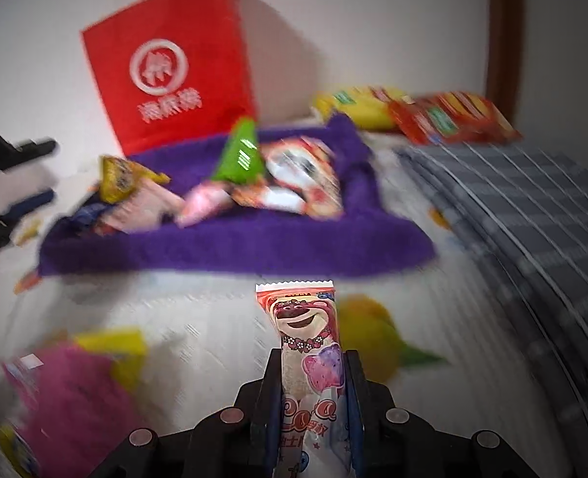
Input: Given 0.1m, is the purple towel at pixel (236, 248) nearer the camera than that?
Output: Nope
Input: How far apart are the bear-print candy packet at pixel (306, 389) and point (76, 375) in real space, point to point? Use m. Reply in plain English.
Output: About 0.112m.
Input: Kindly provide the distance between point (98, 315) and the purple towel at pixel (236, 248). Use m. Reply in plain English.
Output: Around 0.132m, point to point.
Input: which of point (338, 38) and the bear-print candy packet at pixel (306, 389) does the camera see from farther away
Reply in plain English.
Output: The more distant is point (338, 38).
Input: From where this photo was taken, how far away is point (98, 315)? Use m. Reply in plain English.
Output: 0.202m.
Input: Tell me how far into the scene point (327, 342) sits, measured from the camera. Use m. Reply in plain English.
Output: 0.101m or so.
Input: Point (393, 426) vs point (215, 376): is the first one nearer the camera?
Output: Yep
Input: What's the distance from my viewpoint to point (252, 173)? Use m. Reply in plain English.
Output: The camera is 0.258m from point (252, 173).
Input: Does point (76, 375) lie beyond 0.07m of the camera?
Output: Yep
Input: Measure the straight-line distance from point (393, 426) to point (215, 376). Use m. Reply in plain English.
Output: Close to 0.116m.
